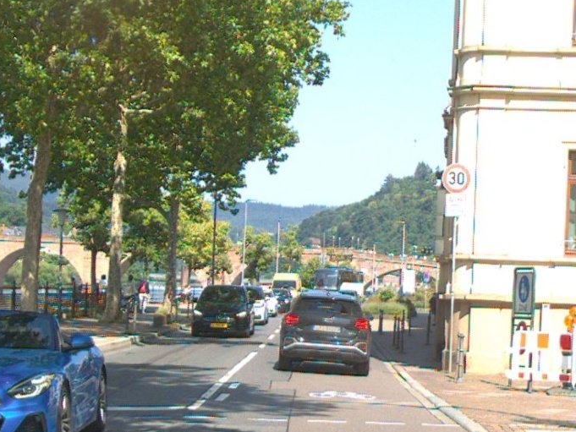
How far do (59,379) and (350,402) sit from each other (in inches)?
306

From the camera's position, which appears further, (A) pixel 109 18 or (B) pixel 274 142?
(B) pixel 274 142

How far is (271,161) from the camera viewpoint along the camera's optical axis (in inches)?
2438

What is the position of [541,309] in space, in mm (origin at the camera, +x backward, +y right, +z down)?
(-28009, 5249, 1848)

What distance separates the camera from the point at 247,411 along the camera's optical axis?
17230 mm

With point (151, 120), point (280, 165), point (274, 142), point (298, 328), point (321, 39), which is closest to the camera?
point (298, 328)

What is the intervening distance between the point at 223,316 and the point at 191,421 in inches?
1042

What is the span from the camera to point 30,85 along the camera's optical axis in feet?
113

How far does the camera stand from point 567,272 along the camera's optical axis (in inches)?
1102

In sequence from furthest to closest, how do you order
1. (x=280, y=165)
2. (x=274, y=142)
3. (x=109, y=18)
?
(x=280, y=165) > (x=274, y=142) > (x=109, y=18)

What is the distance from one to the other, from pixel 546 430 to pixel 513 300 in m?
13.1

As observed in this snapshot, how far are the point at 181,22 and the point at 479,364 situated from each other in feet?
33.3

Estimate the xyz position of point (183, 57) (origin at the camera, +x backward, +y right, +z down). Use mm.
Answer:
(-33273, -2500, -3645)

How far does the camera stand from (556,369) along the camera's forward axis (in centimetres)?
2382

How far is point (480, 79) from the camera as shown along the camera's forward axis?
28503mm

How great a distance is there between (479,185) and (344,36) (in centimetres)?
581

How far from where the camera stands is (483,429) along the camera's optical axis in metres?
15.1

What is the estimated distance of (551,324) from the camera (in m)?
27.8

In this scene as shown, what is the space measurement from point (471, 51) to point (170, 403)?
13.0 m

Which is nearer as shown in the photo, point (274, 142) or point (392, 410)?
point (392, 410)

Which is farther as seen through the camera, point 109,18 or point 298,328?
point 109,18

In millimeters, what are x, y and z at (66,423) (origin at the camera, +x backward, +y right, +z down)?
(-12145, -1963, 1760)

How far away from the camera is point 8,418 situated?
1173 centimetres
